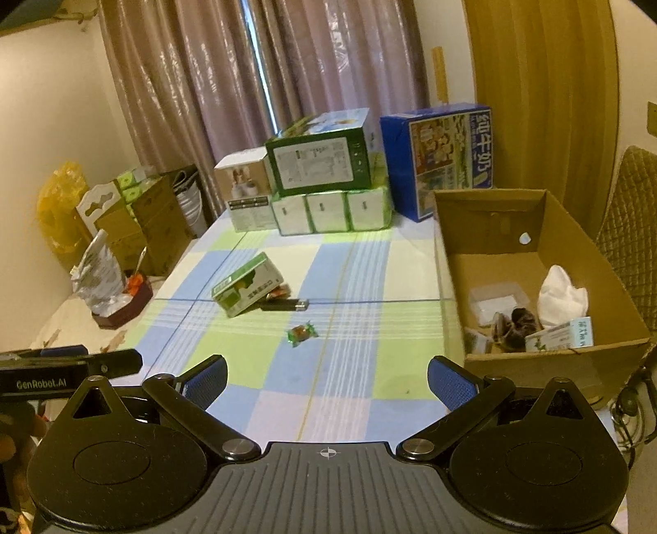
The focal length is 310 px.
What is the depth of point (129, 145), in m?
1.612
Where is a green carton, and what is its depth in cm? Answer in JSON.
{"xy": [246, 290], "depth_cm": 50.6}
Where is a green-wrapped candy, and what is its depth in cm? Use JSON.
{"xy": [302, 334], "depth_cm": 44.7}
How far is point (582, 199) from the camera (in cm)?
69.8
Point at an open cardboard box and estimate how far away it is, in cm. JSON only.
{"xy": [546, 362], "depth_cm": 20.4}
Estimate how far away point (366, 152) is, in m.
0.548
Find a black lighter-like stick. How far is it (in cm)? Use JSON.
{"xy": [286, 305], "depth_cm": 51.3}
